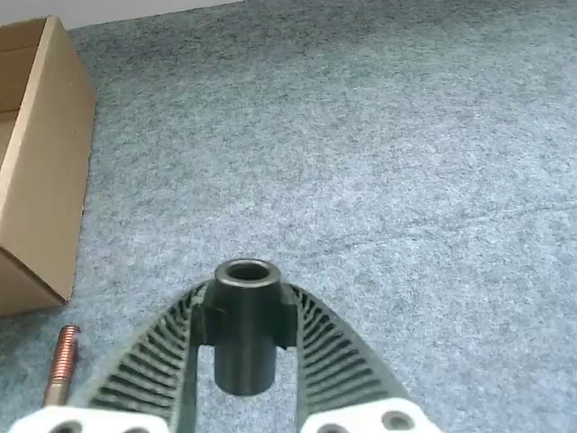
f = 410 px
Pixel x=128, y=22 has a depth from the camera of 39.7 cm.
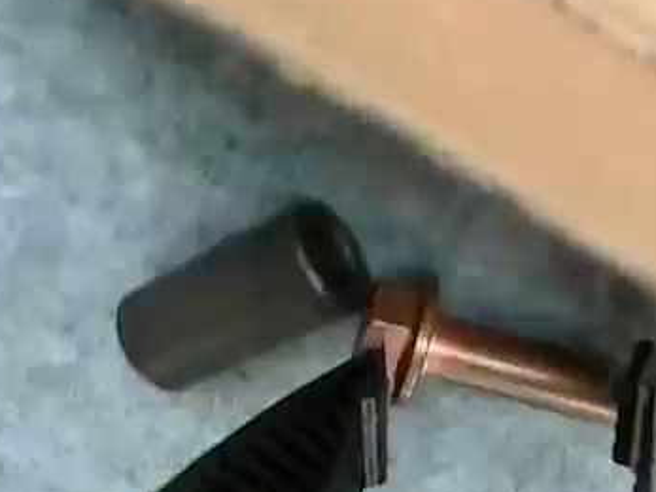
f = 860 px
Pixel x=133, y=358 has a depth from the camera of 12.2 cm.
